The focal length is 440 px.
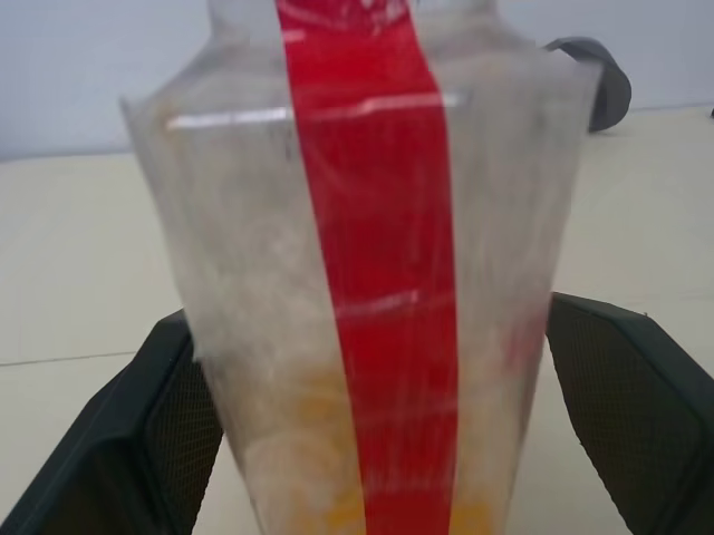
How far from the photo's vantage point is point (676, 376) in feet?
0.203

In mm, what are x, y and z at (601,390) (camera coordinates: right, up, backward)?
(42, -21, -75)

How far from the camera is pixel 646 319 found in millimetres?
73

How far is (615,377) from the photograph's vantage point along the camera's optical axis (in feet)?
0.236

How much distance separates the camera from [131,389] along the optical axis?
61 millimetres

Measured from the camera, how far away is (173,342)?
0.069m

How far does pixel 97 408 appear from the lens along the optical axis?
6.0 centimetres

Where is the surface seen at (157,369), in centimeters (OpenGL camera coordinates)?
(-2.9, -1.5, -6.4)

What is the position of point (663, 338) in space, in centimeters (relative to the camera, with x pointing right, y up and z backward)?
(4.8, -1.1, -6.9)

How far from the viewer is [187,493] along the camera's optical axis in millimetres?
67

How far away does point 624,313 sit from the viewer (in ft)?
0.249

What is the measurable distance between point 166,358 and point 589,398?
72 mm

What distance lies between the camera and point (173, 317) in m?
0.076

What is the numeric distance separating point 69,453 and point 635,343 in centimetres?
8.2
